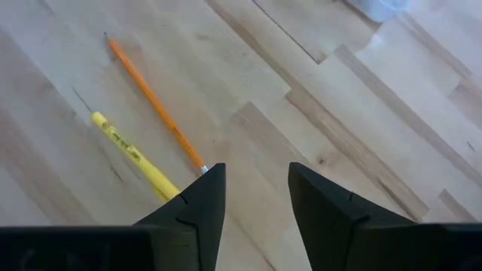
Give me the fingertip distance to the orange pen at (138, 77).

about 19 centimeters

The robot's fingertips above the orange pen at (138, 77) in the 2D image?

no

